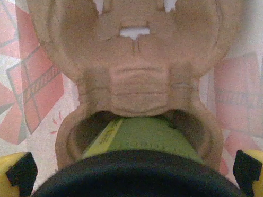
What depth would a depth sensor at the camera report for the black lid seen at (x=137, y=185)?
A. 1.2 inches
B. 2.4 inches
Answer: B. 2.4 inches
